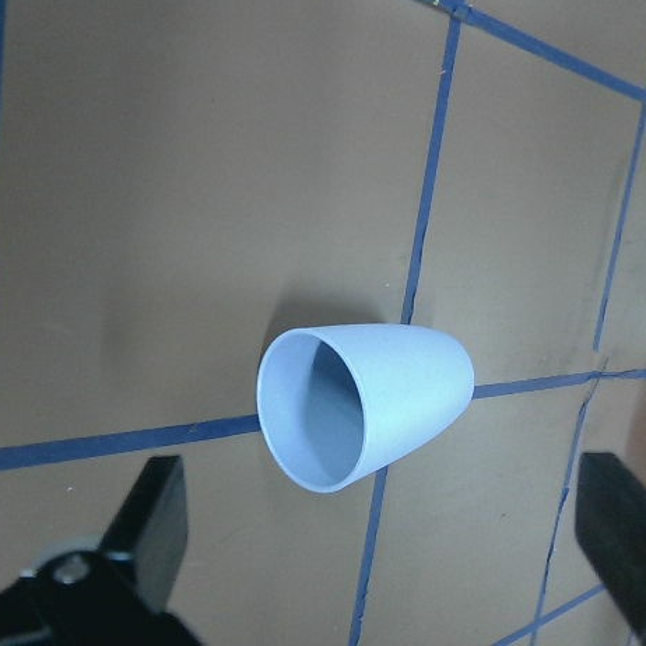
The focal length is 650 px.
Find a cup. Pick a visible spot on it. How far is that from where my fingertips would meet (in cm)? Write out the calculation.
Where the fingertips would meet: pixel (380, 466), depth ≈ 15.9 cm
Cup: pixel (329, 414), depth ≈ 36.0 cm
Forward = object depth - fingertip depth = 36.0 - 15.9 = 20.1 cm
Right of the fingertips ≈ -1.3 cm
Down from the fingertips ≈ 2.0 cm
Distance = sqrt(forward^2 + right^2 + down^2) = sqrt(20.1^2 + (-1.3)^2 + 2.0^2) = 20.2 cm
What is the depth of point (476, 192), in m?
0.43
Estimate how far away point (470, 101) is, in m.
0.41
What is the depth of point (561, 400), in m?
0.55
